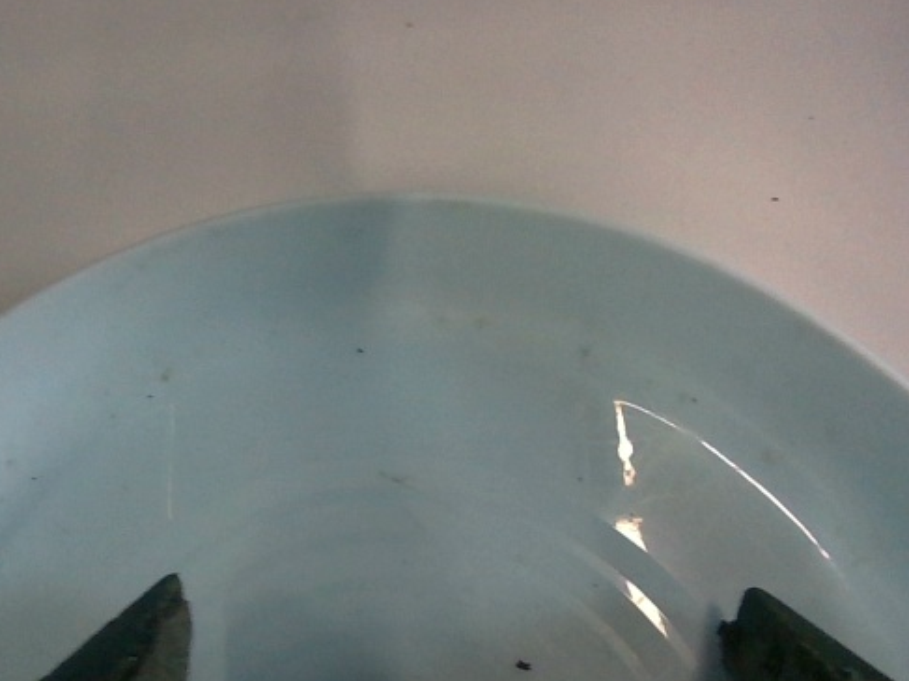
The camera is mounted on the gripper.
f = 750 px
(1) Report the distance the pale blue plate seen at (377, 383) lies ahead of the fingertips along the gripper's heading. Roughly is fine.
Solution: Roughly 0.03 m ahead of the tips.
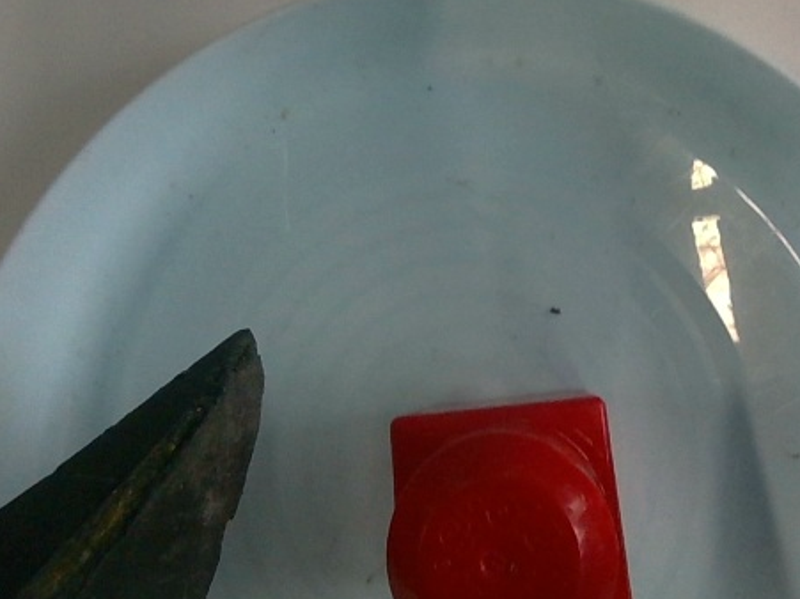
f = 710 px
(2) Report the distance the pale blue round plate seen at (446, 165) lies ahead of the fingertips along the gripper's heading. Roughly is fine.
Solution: Roughly 0.05 m ahead of the tips.
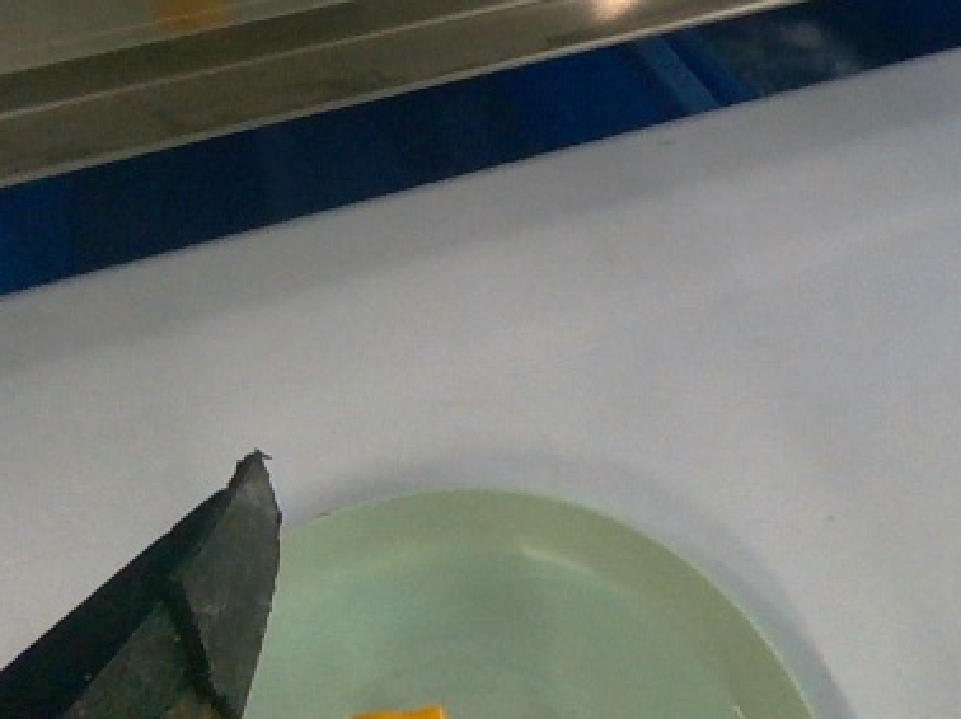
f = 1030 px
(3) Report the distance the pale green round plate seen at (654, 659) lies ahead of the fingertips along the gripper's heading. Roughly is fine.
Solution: Roughly 0.11 m ahead of the tips.
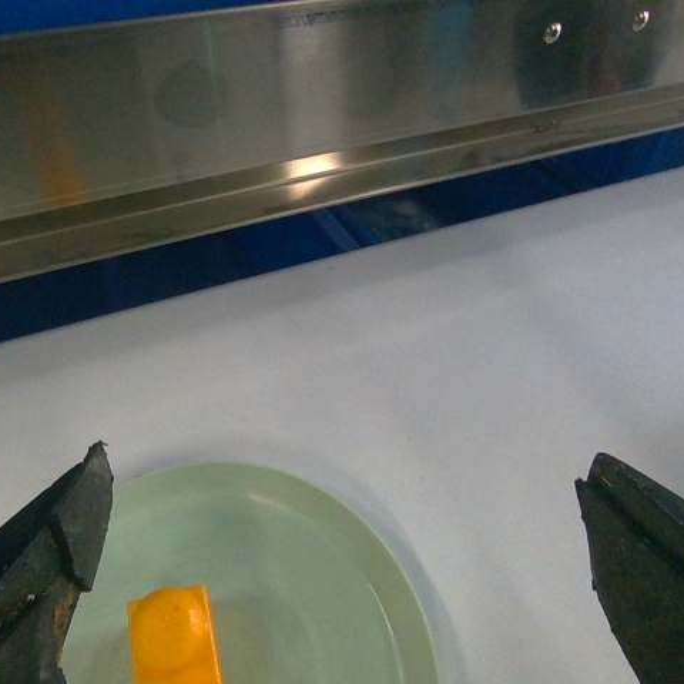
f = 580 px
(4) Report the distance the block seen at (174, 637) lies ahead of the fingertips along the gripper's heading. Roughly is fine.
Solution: Roughly 0.04 m ahead of the tips.
